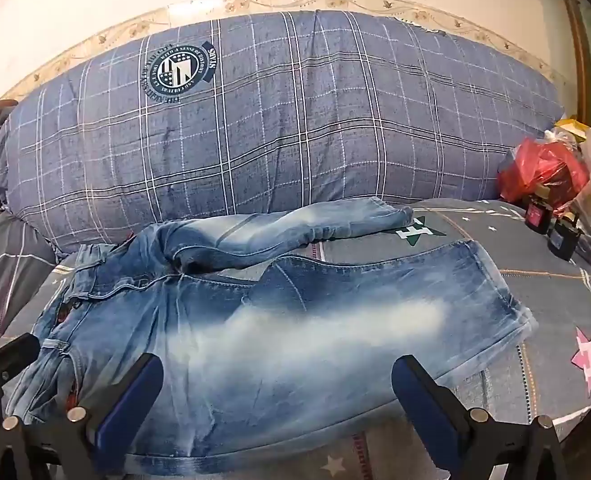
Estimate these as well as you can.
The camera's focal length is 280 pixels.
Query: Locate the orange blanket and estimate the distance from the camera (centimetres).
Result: no orange blanket visible
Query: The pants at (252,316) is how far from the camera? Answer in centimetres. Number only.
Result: 23.7
